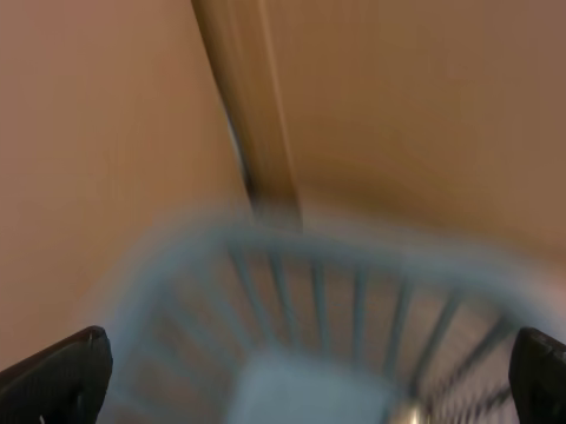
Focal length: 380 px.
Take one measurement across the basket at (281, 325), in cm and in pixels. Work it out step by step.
Physical size ≈ 27.9 cm
Opposite edges: (111, 321), (551, 326)
Size in pixels = √((551 - 111)² + (326 - 321)²) = 440 px
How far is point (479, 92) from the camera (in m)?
0.402
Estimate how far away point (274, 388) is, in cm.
45.6
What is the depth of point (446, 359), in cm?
33.9
